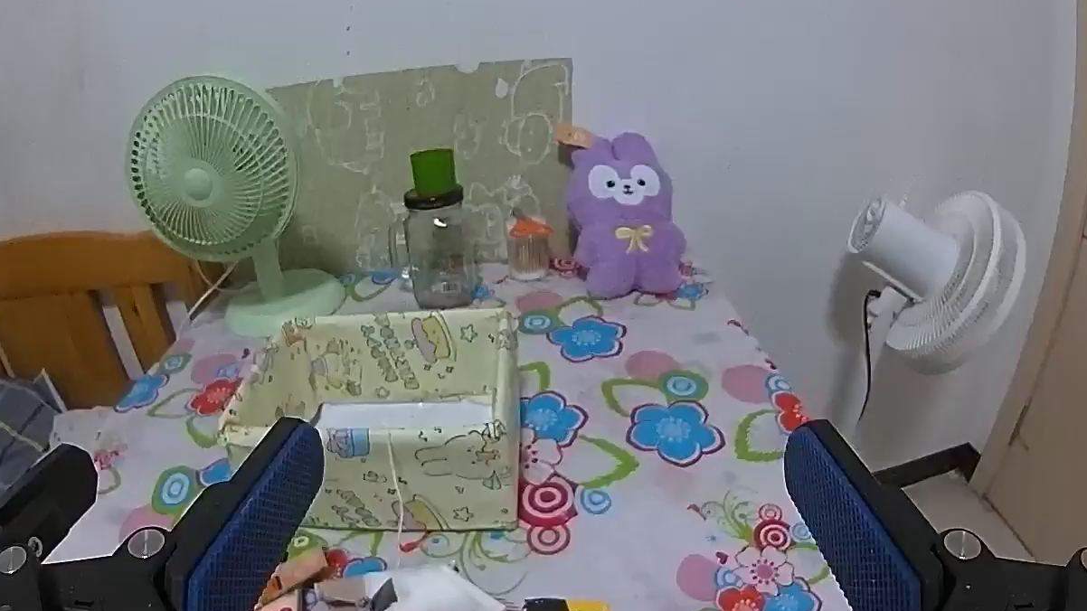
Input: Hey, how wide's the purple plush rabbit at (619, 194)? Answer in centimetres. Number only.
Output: 12.0
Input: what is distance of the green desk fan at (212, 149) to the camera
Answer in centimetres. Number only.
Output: 48.6
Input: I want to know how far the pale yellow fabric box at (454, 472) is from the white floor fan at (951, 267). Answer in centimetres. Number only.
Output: 71.4
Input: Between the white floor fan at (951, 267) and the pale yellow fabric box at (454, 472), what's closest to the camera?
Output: pale yellow fabric box
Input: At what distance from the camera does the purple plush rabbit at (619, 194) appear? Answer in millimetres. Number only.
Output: 674
